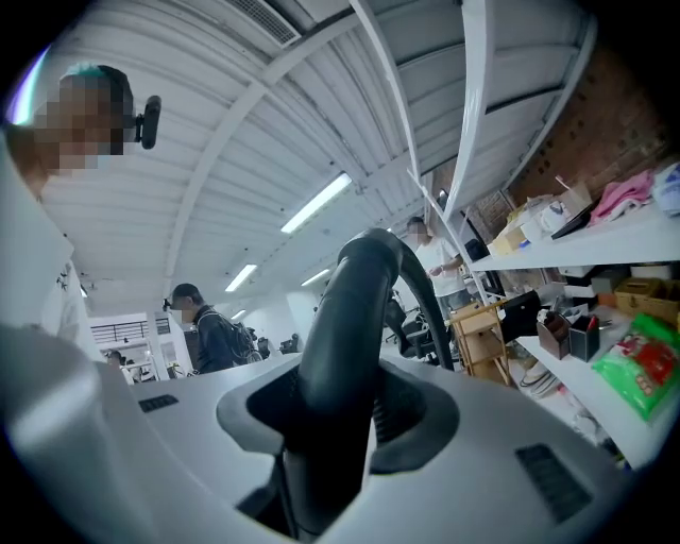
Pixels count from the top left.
is point (381, 201) nearer to camera compared to point (334, 163)
Yes or no? -> no
what depth is point (216, 205) at
A rough figure will do. -> around 1.7 metres
depth of point (372, 185)
A rough figure will do. -> around 2.3 metres
Can you measure point (278, 218) to point (334, 163)? A rough figure will do. -> around 1.2 metres
From where this photo was taken, how far away is point (379, 188)? A rough figure will do. -> around 2.8 metres
Depth of point (298, 200) from the viewer? A rough figure will do. -> around 2.3 metres
